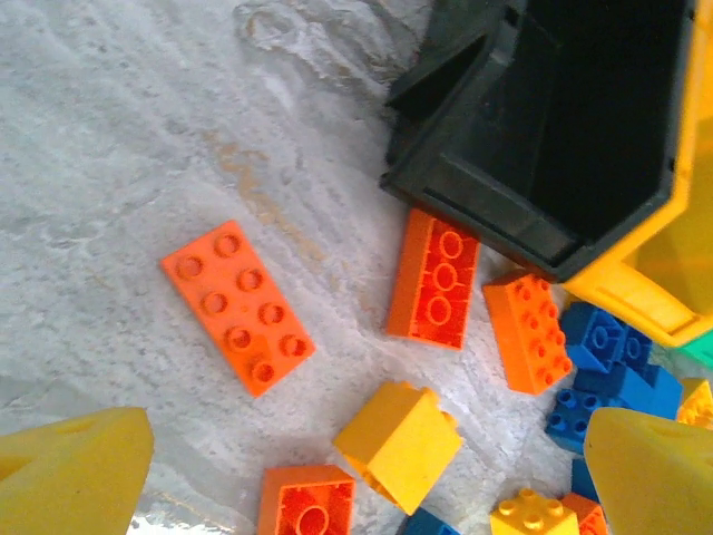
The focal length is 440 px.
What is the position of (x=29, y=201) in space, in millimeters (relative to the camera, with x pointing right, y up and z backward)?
(-112, 23, -145)

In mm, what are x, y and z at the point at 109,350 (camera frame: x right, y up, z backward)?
(-90, -29, -154)

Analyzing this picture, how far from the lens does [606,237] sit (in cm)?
21.3

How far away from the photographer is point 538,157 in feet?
0.890

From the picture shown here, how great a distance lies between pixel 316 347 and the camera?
0.193 metres

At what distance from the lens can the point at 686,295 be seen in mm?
285

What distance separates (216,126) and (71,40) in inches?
2.18

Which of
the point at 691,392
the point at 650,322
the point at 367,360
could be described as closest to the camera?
the point at 367,360

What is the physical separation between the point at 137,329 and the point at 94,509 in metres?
0.092

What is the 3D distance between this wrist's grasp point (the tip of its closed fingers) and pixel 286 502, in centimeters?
9.4

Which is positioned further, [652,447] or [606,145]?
[606,145]

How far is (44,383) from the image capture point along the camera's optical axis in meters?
0.144

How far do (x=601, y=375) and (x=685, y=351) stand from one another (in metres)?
0.075

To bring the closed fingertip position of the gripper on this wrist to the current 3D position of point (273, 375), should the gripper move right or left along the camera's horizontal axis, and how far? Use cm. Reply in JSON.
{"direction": "left", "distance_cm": 3.5}

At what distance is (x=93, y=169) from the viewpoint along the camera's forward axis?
155 millimetres

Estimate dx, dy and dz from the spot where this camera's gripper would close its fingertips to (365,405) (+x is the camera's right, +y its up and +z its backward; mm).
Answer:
(1, -28, -109)

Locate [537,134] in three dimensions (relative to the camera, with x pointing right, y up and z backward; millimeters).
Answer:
(111, 85, -275)

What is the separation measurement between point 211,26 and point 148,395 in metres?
0.149

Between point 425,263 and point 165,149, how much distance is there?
121mm

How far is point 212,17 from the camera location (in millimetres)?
180

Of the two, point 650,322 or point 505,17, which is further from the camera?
point 650,322

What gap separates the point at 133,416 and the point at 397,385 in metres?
0.131

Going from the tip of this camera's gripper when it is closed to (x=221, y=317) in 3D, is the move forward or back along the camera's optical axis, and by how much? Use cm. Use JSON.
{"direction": "forward", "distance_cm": 7.1}

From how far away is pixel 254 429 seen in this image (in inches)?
6.99

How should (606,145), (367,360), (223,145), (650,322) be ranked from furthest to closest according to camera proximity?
(650,322)
(606,145)
(367,360)
(223,145)

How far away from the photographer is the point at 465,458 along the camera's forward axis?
0.231 meters

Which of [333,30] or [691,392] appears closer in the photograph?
[333,30]
